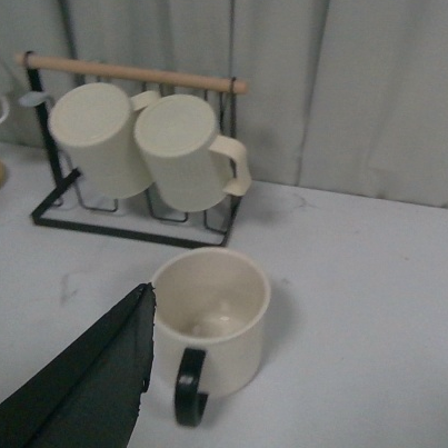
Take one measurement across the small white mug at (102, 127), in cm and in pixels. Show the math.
True span ≈ 10.7 cm
Opposite edges: (97, 189), (106, 84)
Span in pixels = sqrt((106 - 97)^2 + (189 - 84)^2) = 105 px
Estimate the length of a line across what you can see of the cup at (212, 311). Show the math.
True span ≈ 11.9 cm
Opposite edges: (209, 247), (217, 396)
Span in pixels = sqrt((217 - 209)^2 + (396 - 247)^2) = 149 px
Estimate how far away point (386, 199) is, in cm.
60.4
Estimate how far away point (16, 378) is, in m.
0.357
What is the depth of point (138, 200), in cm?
53.7
